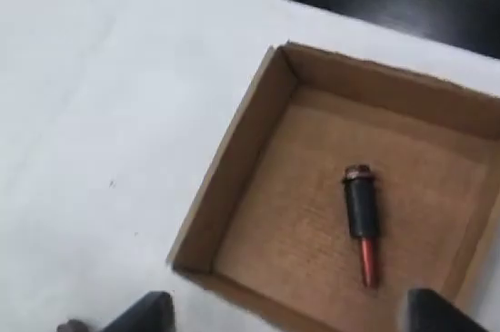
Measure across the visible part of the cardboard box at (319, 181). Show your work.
Physical span: about 15.8 cm
Edge pixels: (222, 140), (486, 252)
Span in pixels = sqrt((486 - 222)^2 + (252 - 140)^2) = 287 px
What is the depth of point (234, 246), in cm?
29.3
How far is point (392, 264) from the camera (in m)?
0.266
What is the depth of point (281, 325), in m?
0.254
